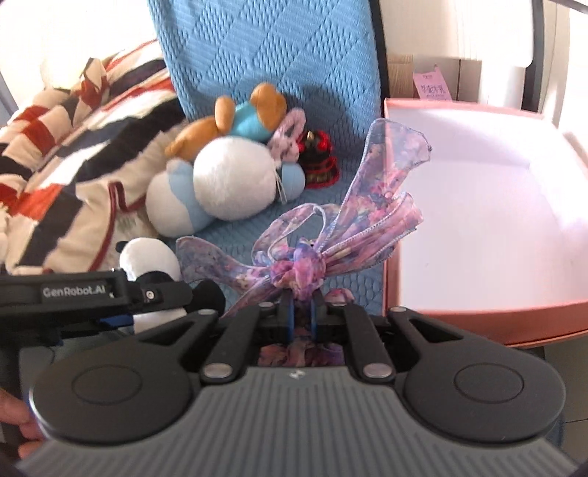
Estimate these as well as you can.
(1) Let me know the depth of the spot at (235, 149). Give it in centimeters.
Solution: 36.9 centimeters
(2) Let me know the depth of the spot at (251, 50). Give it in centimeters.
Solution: 35.5 centimeters
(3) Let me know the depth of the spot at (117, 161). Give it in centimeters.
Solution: 39.2 centimeters
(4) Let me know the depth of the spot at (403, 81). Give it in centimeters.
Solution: 75.1 centimeters
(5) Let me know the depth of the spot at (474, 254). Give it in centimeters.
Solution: 29.6 centimeters
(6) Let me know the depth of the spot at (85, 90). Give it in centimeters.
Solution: 70.0 centimeters
